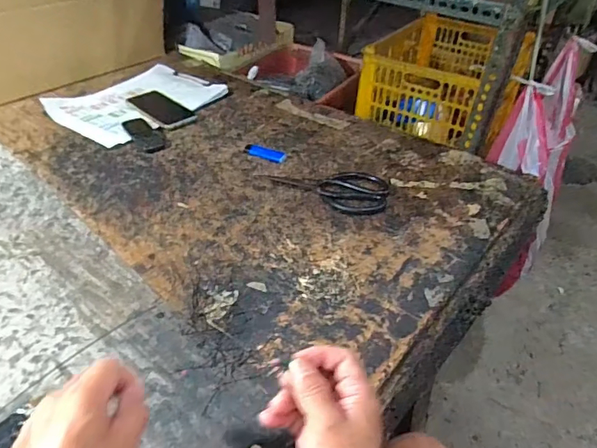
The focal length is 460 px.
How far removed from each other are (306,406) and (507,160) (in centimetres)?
67.5

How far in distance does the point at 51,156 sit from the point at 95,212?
210 millimetres

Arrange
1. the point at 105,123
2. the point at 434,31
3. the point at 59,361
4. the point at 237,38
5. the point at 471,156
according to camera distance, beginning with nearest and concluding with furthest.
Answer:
the point at 59,361, the point at 471,156, the point at 105,123, the point at 434,31, the point at 237,38

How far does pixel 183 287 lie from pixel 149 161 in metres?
0.33

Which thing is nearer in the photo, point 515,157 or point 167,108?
point 515,157

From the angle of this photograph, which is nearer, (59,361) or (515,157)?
(59,361)

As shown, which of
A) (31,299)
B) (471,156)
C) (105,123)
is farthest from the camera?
(105,123)

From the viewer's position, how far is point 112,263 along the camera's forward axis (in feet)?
2.05

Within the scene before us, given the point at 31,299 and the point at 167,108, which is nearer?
the point at 31,299

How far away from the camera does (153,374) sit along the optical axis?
490mm

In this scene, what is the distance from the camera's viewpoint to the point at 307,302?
569mm

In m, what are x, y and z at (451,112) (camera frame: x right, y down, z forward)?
(0.317, -0.230, 0.959)

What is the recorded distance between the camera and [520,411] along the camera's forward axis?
1239 mm

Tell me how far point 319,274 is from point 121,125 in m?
0.54

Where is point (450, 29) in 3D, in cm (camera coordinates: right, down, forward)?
(38.4, -49.0, 116.8)

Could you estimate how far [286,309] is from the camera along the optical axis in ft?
1.84

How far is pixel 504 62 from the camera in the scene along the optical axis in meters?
0.73

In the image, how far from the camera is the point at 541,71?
1.06 meters

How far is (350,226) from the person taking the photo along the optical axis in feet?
2.24

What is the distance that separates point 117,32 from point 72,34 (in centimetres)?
10.3

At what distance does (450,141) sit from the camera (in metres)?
0.99

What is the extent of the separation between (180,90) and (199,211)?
0.43 m

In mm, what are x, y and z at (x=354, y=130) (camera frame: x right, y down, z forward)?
(111, -184, 913)
